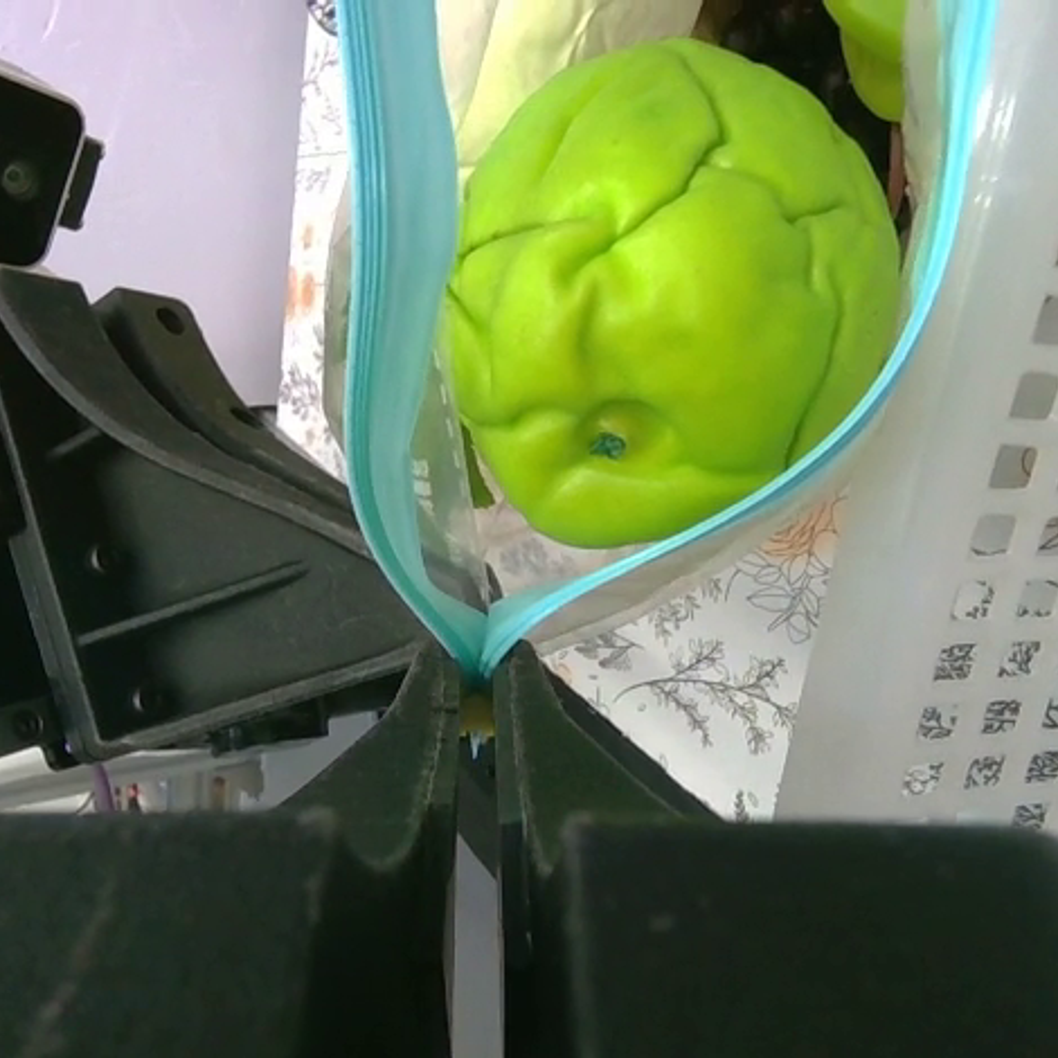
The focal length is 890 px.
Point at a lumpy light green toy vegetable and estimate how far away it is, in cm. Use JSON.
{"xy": [674, 291], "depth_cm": 11.3}
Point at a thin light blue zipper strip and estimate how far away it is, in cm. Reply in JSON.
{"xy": [964, 73], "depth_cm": 11.4}
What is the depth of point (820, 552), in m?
0.263
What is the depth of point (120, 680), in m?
0.167
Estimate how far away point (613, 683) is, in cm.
34.9
